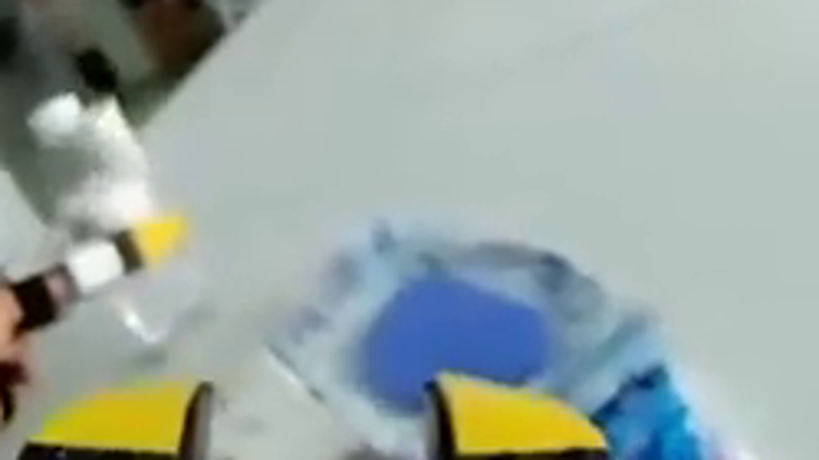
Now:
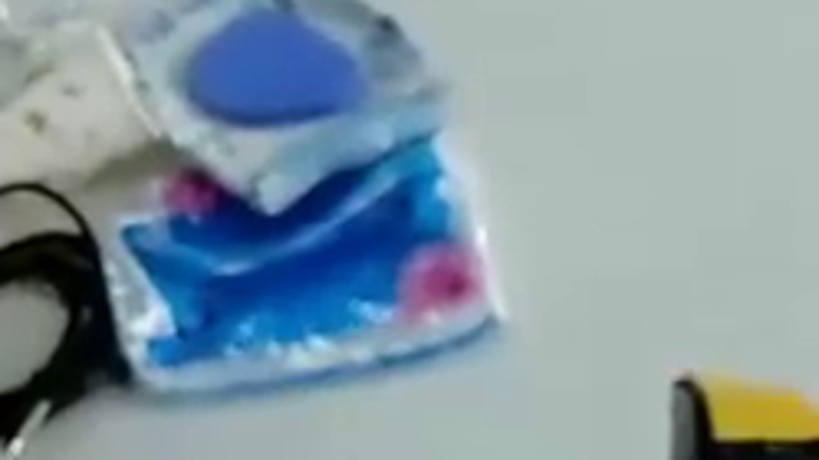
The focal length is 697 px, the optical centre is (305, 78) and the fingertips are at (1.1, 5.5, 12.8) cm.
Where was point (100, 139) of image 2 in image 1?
out of view
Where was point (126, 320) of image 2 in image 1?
out of view
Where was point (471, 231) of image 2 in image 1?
out of view
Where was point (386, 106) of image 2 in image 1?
[594, 353]
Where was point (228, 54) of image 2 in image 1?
[398, 336]
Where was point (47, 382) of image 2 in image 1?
out of view
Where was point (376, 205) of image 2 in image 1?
out of view
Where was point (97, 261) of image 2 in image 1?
out of view
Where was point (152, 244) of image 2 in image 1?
out of view
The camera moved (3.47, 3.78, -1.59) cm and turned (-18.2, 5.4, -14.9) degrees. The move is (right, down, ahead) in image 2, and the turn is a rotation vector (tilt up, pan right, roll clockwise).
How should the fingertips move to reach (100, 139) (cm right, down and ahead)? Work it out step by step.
Match in image 1: out of view, so can't triangulate
Depth by eye ≈ 30.8 cm
Right of the camera ≈ -9.4 cm
Down from the camera ≈ 2.8 cm
From the fingertips = (right, down, depth) - fingertips = (-9.4, 2.8, 30.8) - (1.1, 5.5, 12.8) = (-10.5, -2.7, 18.0) cm
Is that point where the fingertips would close? no
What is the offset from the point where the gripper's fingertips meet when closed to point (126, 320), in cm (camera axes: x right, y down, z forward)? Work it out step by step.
Match in image 1: out of view, so can't triangulate
Depth by eye ≈ 23.9 cm
Right of the camera ≈ -6.5 cm
Down from the camera ≈ 8.9 cm
From the fingertips = (right, down, depth) - fingertips = (-6.5, 8.9, 23.9) - (1.1, 5.5, 12.8) = (-7.6, 3.4, 11.1) cm
Is that point where the fingertips would close? no
